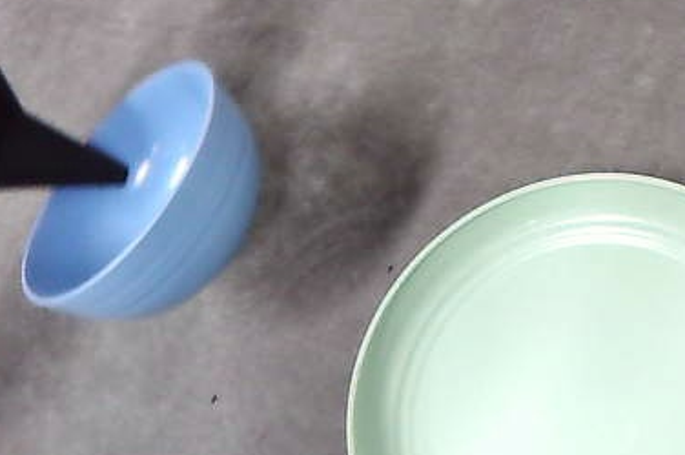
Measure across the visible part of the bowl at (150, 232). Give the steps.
Actual size ≈ 11.4 cm
Edges: (79, 316), (229, 98)
Apparent size = sqrt((229 - 79)^2 + (316 - 98)^2) = 265 px
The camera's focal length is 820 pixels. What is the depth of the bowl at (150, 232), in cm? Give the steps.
Distance from the camera = focal length * actual size / apparent size = 820 * 11.4 / 265 = 35.3 cm
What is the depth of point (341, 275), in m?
0.437
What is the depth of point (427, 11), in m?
0.475
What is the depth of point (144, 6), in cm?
60.5
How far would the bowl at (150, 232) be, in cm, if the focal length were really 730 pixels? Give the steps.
Distance from the camera = focal length * actual size / apparent size = 730 * 11.4 / 265 = 31.4 cm
